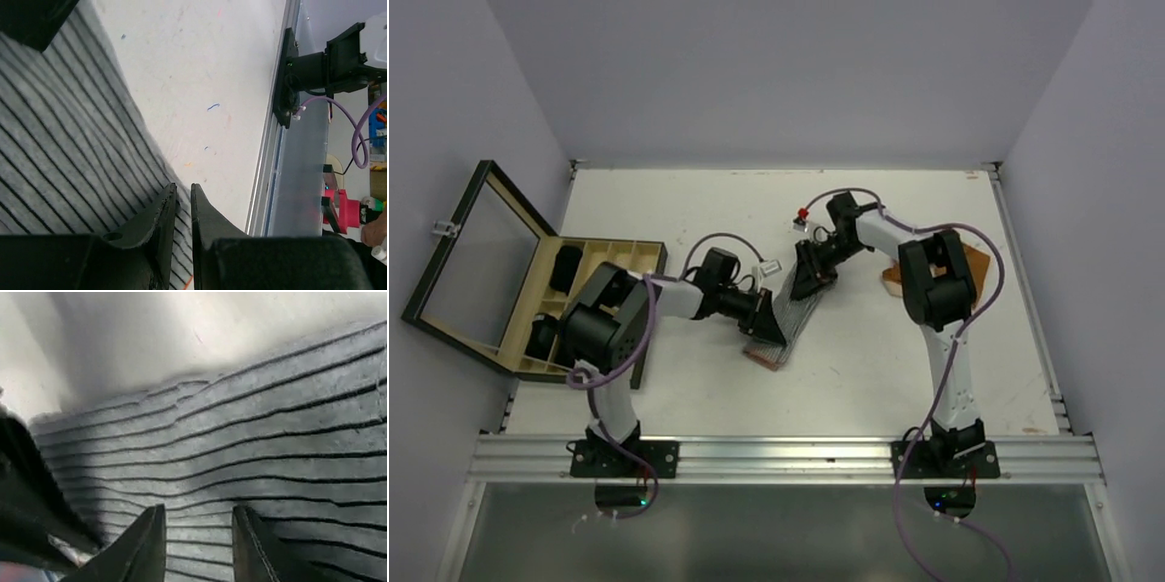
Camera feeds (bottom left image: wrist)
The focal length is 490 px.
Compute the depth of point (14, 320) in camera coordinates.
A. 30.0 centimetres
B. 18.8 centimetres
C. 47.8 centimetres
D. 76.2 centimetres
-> A
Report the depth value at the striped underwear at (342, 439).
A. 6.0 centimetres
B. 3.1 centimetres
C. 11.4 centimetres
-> C
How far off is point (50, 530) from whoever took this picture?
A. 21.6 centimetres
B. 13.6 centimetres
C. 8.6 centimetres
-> A
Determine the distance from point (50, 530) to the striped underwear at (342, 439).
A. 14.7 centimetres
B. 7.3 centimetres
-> A
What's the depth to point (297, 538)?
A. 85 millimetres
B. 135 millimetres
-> B
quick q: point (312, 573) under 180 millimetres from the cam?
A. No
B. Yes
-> B
